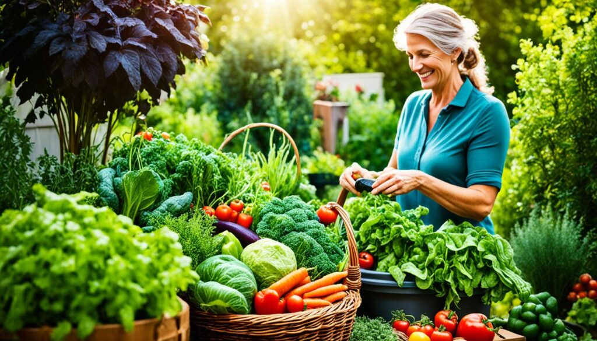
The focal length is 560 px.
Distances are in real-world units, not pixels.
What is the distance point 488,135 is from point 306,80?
19.8 feet

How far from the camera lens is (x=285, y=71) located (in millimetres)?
8859

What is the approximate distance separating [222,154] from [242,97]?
228 inches

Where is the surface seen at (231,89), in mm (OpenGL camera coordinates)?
(-1055, 1270, -8844)

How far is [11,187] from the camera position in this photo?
2.12 meters

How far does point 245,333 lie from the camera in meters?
2.17

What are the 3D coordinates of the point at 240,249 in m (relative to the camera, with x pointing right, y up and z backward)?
(-0.27, -0.37, -2.63)

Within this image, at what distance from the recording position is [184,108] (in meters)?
9.91

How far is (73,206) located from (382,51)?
18252 mm

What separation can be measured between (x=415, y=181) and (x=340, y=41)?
18.8m

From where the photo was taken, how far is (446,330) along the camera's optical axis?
2861 millimetres

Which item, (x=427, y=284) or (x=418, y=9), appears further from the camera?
(x=418, y=9)

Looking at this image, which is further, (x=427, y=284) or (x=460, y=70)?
(x=460, y=70)

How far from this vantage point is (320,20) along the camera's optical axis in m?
21.4

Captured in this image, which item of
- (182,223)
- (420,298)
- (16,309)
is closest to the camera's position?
(16,309)

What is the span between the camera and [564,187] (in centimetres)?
486

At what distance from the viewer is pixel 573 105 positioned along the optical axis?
4.74m

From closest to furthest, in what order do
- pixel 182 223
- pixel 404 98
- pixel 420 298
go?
pixel 182 223 → pixel 420 298 → pixel 404 98

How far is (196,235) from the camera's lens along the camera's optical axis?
247 cm

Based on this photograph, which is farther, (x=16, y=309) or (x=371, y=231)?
(x=371, y=231)

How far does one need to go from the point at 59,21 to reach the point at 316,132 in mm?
6371

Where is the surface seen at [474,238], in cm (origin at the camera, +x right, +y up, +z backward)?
(91, -35, -291)

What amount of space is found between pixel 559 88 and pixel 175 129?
17.1 feet
